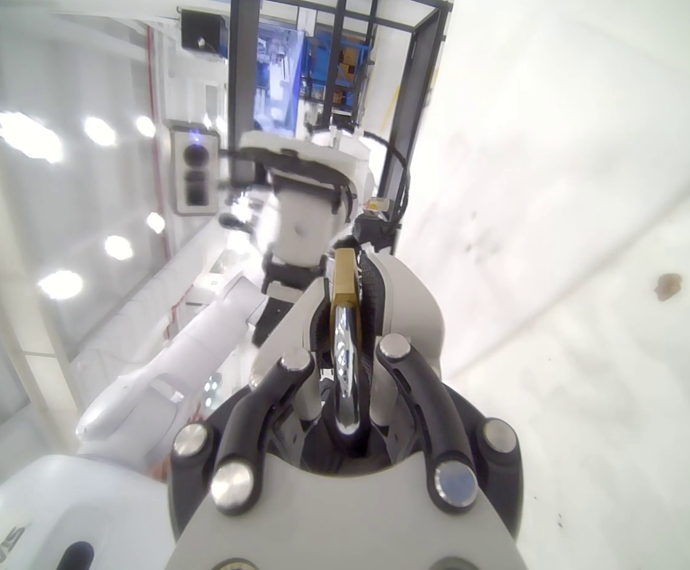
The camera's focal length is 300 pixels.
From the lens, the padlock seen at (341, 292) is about 10.7 centimeters away.
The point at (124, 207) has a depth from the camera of 409.1 centimeters.
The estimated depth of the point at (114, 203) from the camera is 391.5 centimeters.
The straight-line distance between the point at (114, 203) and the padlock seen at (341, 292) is 502.3 centimeters.
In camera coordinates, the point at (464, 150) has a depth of 34.9 centimeters.
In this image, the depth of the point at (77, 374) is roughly 346.4 centimeters.
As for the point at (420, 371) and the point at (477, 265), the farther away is the point at (477, 265).
